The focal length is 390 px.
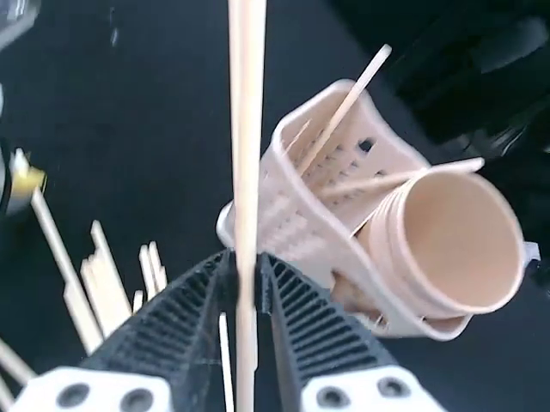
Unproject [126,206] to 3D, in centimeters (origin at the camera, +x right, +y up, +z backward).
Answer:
(-11.7, -0.5, -31.8)

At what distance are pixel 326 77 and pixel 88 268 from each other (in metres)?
0.301

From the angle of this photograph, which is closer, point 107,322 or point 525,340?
point 107,322

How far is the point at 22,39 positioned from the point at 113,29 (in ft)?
0.249

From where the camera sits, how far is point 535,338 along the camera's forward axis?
405 millimetres

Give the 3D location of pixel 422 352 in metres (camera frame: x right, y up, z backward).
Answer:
(0.141, -0.141, -0.364)

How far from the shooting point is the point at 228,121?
1.217 ft

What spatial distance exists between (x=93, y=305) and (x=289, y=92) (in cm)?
26.9

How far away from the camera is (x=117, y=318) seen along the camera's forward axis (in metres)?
0.294

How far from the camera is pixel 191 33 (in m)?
0.387

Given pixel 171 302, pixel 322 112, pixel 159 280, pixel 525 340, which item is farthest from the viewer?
pixel 525 340

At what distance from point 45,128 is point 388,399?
33.1 centimetres

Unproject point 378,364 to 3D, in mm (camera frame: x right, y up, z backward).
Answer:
(23, -35, -84)

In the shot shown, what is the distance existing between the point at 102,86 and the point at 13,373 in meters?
0.234

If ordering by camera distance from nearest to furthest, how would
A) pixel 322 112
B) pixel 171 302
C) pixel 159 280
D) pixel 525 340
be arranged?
1. pixel 171 302
2. pixel 322 112
3. pixel 159 280
4. pixel 525 340

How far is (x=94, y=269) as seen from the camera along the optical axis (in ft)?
0.980

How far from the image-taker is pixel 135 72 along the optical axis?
357mm

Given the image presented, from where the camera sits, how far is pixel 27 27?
33.9 cm

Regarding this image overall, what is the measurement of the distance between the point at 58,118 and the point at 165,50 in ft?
0.386

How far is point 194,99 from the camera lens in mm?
368

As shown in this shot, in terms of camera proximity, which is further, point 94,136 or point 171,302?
point 94,136

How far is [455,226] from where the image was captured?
241mm

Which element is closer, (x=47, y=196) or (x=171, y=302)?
(x=171, y=302)
